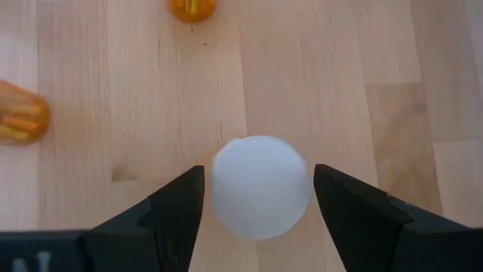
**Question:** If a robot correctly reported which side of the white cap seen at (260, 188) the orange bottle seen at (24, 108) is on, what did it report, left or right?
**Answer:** Left.

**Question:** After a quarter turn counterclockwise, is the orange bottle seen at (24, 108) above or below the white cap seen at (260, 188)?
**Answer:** Below.

